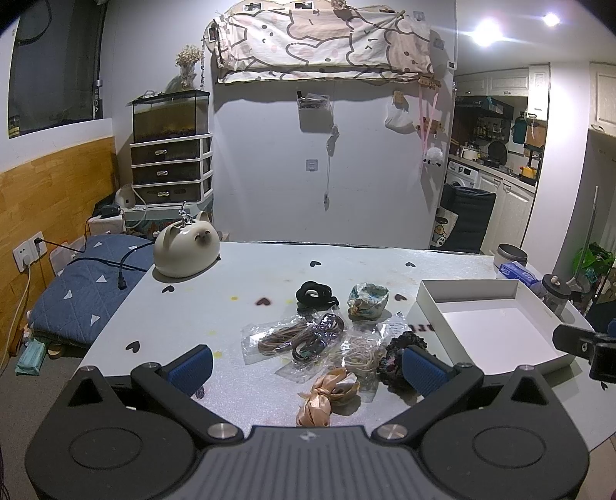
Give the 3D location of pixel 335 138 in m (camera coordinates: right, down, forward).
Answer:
(0.132, -0.659, 1.204)

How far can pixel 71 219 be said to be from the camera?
89.1 centimetres

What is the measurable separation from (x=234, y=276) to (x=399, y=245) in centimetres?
108.3

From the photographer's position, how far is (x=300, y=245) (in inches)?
31.54

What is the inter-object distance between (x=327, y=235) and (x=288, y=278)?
2.765 ft

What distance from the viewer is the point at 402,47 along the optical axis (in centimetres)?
91.4

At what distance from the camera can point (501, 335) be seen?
498 millimetres

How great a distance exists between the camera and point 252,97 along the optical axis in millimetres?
1089

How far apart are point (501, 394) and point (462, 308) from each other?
0.59 m

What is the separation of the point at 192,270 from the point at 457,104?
358.6 centimetres

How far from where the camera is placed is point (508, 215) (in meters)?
2.02

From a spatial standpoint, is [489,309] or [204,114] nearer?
[489,309]

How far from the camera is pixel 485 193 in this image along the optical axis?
1.38m

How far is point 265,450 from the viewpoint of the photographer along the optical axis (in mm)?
54

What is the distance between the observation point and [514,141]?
2223 mm

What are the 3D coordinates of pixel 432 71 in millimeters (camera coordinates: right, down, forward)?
(556, -932, 933)

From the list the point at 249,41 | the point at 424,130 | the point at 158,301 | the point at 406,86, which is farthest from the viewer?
the point at 424,130

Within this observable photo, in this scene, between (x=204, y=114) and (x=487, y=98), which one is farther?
(x=487, y=98)

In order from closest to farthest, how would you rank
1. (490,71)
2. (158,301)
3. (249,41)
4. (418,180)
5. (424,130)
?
(158,301) → (249,41) → (424,130) → (418,180) → (490,71)

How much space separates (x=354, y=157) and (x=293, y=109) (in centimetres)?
36.4

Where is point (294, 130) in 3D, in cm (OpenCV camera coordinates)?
(-5.6, -69.0, 118.4)

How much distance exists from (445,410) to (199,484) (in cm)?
6.3

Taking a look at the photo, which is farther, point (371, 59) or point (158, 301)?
point (371, 59)
